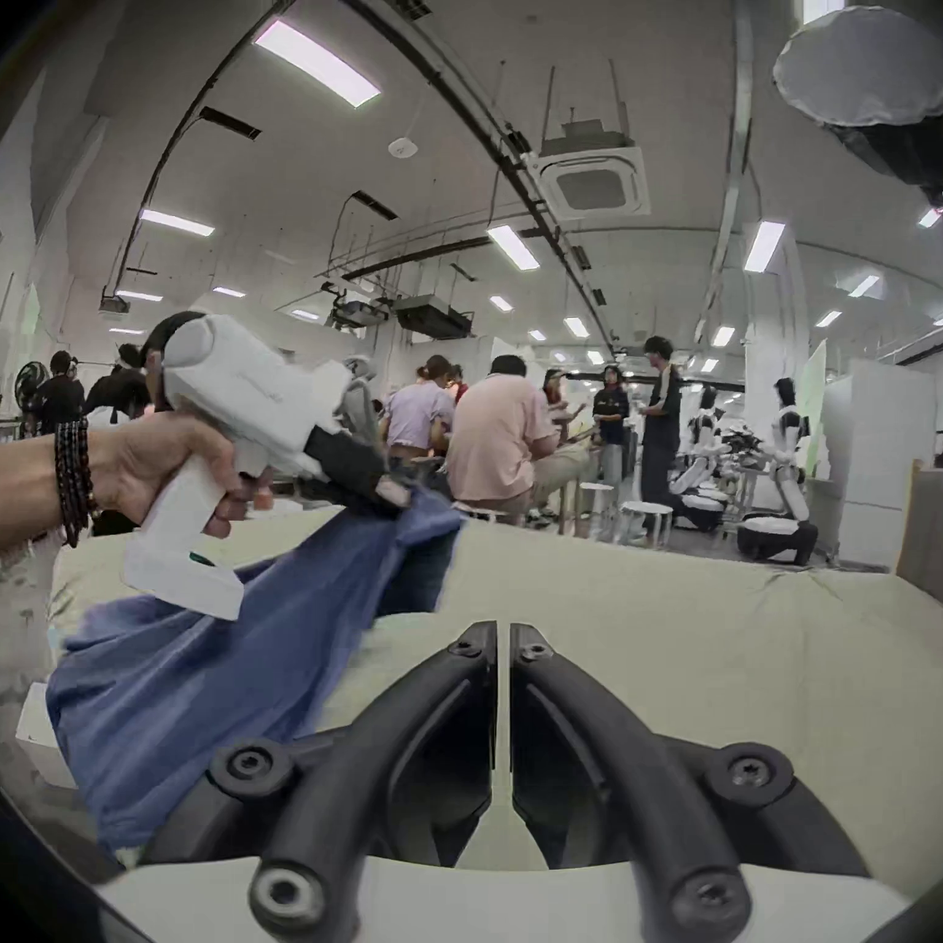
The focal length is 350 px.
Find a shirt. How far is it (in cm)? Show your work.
Position in the image: (503, 414)
Opposite edges: (494, 499), (515, 376)
Apparent span = √((515 - 494)² + (499 - 376)²) = 125 px
True span ≈ 56.8 cm
Depth = focal length · true span / apparent span = 350 · 56.8 / 125 = 159.0 cm
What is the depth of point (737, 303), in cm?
517.5
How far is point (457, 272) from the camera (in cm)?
675.9
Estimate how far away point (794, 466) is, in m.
2.244
